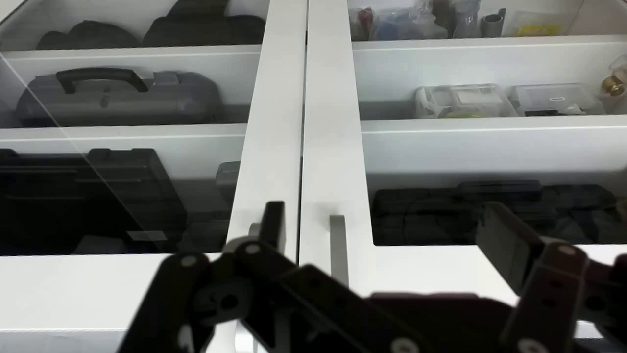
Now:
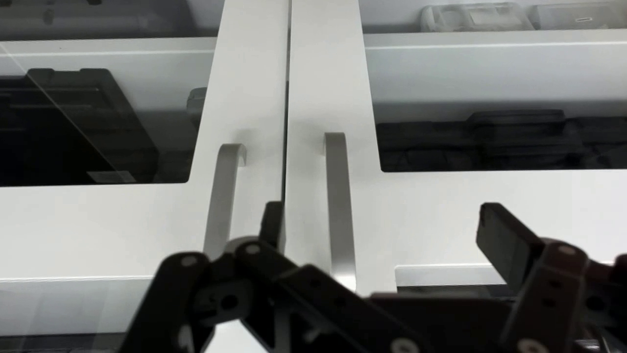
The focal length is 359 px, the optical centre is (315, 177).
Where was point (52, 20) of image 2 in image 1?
[107, 104]
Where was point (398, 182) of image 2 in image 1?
[388, 254]
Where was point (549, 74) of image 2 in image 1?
[523, 151]
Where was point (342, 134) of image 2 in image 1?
[342, 216]
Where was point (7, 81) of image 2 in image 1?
[73, 159]
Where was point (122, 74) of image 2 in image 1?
[165, 152]
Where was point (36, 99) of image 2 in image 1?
[95, 174]
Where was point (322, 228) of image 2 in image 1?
hidden
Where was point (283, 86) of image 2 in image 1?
[298, 173]
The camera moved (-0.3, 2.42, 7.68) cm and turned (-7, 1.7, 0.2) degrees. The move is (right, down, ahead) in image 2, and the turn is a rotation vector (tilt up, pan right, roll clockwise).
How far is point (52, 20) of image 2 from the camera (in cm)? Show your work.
Same point in image 1: (107, 104)
Lens distortion: small
Without the rotation = (107, 104) rotated by (7, -1.7, -0.2) degrees = (85, 56)
Shift in y = 56 - 20 = 36 px
Pixels from centre = 56 - 177 = -121 px
Depth = (focal length × move down - pixels from centre × move ahead) / shift = (359 × 2.42 - (-121) × 7.68) / 36 = (868.78 - (-929.28)) / 36 = 1798.06 / 36 = 49.9 cm
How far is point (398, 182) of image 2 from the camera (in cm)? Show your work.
Same point in image 1: (388, 254)
Lens distortion: small
Without the rotation = (388, 254) rotated by (7, -1.7, -0.2) degrees = (376, 209)
Shift in y = 209 - 182 = 27 px
Pixels from centre = 209 - 177 = 32 px
Depth = (focal length × move down - pixels from centre × move ahead) / shift = (359 × 2.42 - 32 × 7.68) / 27 = (868.78 - 245.76) / 27 = 623.02 / 27 = 23.1 cm
